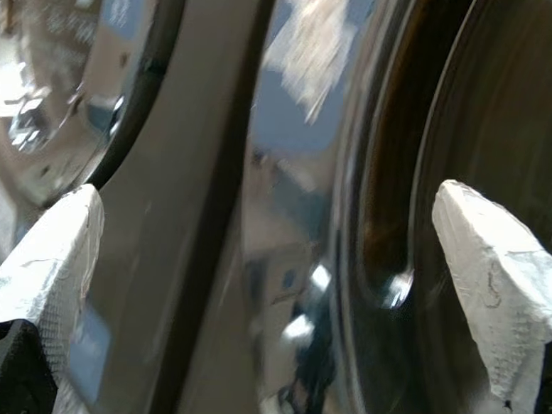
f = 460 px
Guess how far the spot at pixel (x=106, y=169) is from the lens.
Approx. 44.2 centimeters

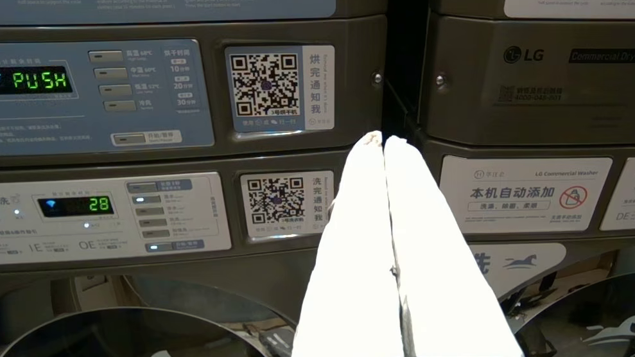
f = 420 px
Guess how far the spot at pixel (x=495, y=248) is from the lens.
Approx. 51.9 centimeters

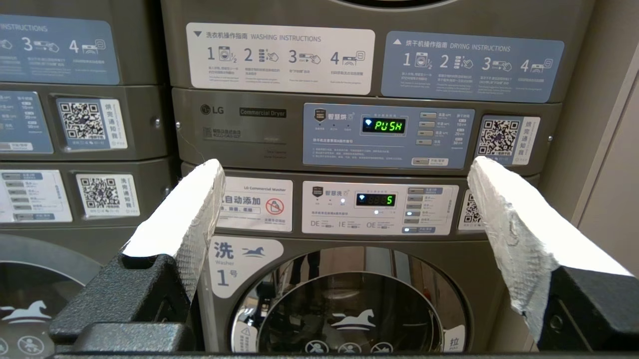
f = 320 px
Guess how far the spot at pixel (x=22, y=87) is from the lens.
Approx. 51.3 centimeters

